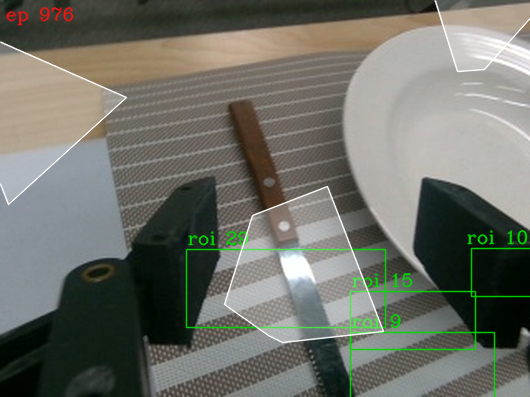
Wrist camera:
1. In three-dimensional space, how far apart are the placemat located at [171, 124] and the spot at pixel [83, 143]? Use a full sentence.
Taking depth into account, the placemat located at [171, 124] and the spot at pixel [83, 143] are 0.052 m apart.
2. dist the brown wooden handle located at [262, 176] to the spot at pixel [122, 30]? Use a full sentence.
From the brown wooden handle located at [262, 176] to the spot at pixel [122, 30] it is 1.147 m.
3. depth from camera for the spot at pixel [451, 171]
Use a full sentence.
The photo places the spot at pixel [451, 171] at a depth of 0.231 m.
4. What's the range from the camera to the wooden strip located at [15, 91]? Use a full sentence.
From the lens, the wooden strip located at [15, 91] is about 0.251 m away.
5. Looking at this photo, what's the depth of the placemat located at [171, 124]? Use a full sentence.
Judging by eye, the placemat located at [171, 124] is 0.229 m from the camera.
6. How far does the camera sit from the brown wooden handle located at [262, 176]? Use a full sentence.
The brown wooden handle located at [262, 176] lies at roughly 0.208 m from the camera.
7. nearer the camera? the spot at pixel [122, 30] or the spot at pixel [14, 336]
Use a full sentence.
Between the spot at pixel [122, 30] and the spot at pixel [14, 336], the one closer to the camera is the spot at pixel [14, 336].
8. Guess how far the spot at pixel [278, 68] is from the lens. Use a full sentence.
The scene depth at the spot at pixel [278, 68] is 0.278 m.
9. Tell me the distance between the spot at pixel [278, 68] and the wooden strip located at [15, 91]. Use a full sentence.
Taking depth into account, the spot at pixel [278, 68] and the wooden strip located at [15, 91] are 0.184 m apart.
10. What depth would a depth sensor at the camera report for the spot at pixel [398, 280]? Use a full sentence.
The camera sees the spot at pixel [398, 280] at a depth of 0.199 m.
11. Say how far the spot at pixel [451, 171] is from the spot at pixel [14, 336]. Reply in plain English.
Straight-line distance, the spot at pixel [451, 171] to the spot at pixel [14, 336]: 0.239 m.
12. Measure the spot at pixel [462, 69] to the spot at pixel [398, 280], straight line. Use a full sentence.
The straight-line distance between the spot at pixel [462, 69] and the spot at pixel [398, 280] is 0.160 m.
